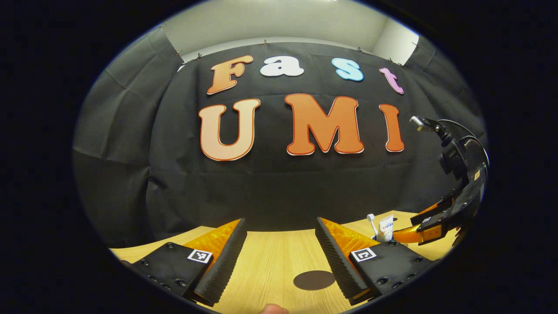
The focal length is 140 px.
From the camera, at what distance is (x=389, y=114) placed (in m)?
0.61

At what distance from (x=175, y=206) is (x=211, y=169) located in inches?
13.45

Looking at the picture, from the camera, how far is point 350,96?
0.63 m

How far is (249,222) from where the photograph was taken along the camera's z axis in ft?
2.01

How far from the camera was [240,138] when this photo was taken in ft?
2.01

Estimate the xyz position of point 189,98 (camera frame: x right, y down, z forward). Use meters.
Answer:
(-0.539, -0.434, 0.645)

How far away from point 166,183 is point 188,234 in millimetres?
328

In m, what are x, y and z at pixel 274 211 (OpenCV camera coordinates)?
(-0.019, 0.267, 0.612)

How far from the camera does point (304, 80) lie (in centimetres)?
64.6

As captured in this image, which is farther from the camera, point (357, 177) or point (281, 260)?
point (357, 177)

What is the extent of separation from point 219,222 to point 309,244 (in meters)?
0.45

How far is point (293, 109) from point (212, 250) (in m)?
0.66

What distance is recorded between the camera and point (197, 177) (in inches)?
24.88

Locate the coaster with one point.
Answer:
(313, 280)

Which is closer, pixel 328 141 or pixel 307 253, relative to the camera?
pixel 307 253

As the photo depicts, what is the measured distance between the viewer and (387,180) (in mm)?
605

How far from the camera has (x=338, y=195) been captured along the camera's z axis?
2.017ft

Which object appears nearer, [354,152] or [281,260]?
[281,260]
